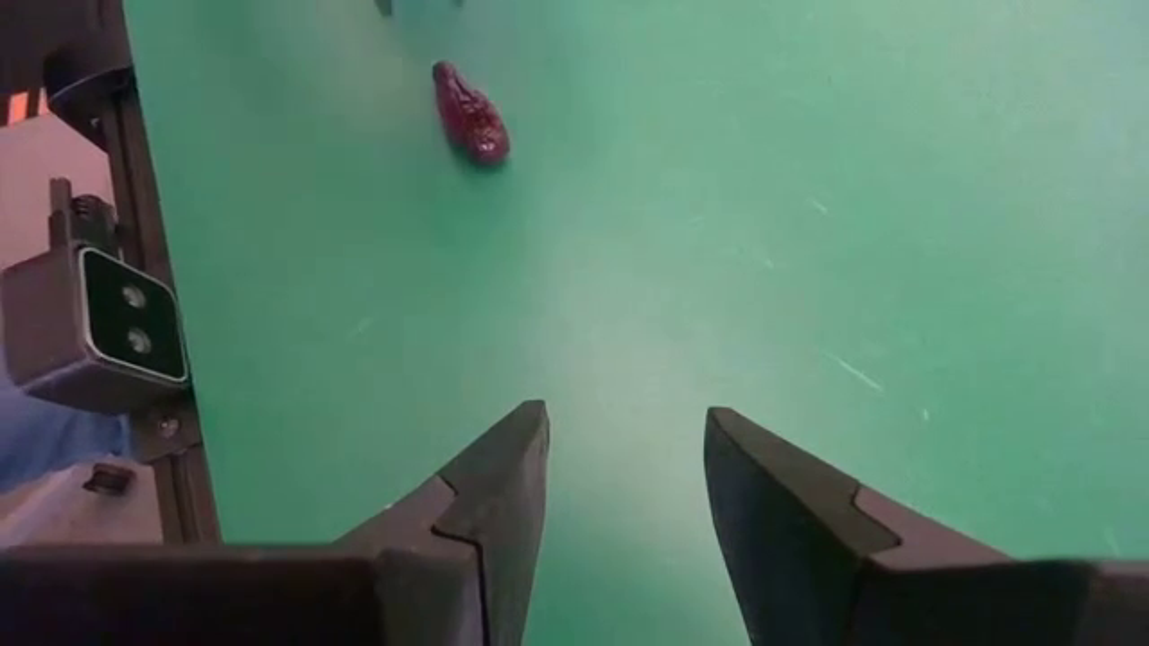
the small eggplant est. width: 2 centimeters
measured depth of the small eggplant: 25 centimeters
